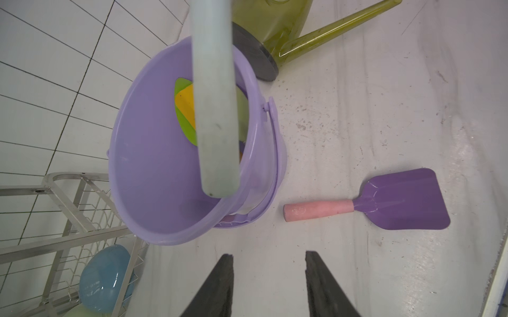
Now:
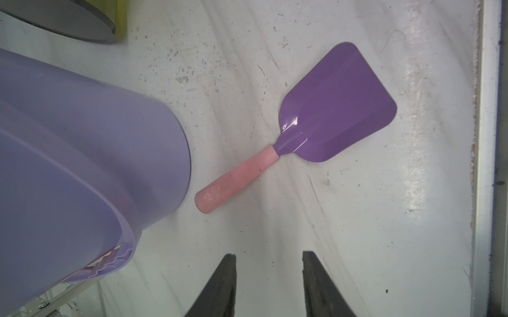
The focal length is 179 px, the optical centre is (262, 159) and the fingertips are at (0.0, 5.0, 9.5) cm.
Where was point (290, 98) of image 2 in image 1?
[377, 179]
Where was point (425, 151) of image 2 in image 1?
[458, 257]
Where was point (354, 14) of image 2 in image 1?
[438, 152]
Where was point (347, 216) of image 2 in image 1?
[385, 274]
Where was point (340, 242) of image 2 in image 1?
[373, 290]
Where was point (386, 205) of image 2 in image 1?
[418, 280]
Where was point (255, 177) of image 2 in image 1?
[329, 215]
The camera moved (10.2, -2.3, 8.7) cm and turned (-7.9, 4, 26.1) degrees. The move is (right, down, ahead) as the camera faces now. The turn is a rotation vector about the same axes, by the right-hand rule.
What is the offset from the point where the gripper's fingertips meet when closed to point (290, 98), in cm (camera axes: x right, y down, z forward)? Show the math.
Same point in image 1: (377, 179)
Lens distortion: small
Without the rotation = (377, 179) rotated by (7.9, -4, -26.1) degrees = (354, 106)
Shift in x = 354 − 290 = 64 px
Pixels from centre = 354 − 262 = 92 px
Depth = (focal length × move right − pixels from centre × move ahead) / shift = (179 × 10.2 − 92 × 8.7) / 64 = (1825.8 − 800.4) / 64 = 1025.4 / 64 = 16.0 cm
Right of the camera ≈ 2.5 cm
Down from the camera ≈ -5.2 cm
From the fingertips = (right, down, depth) − fingertips = (2.5, -5.2, 16.0) − (0.0, 5.0, 9.5) = (2.5, -10.2, 6.5) cm
Between the fingers? no
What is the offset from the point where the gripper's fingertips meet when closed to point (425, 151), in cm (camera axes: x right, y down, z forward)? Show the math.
Same point in image 1: (458, 257)
Lens distortion: small
Without the rotation = (458, 257) rotated by (7.9, -4, -26.1) degrees = (443, 140)
Shift in x = 443 − 425 = 18 px
Pixels from centre = 443 − 262 = 181 px
Depth = (focal length × move right − pixels from centre × move ahead) / shift = (179 × 10.2 − 181 × 8.7) / 18 = (1825.8 − 1574.7) / 18 = 251.1 / 18 = 13.9 cm
Right of the camera = (x − centre x) × depth / focal length = (425 − 262) × 13.9 / 179 = 12.7 cm
Down from the camera = (y − centre y) × depth / focal length = (151 − 159) × 13.9 / 179 = -0.6 cm
From the fingertips = (right, down, depth) − fingertips = (12.7, -0.6, 13.9) − (0.0, 5.0, 9.5) = (12.7, -5.6, 4.4) cm
Between the fingers? no
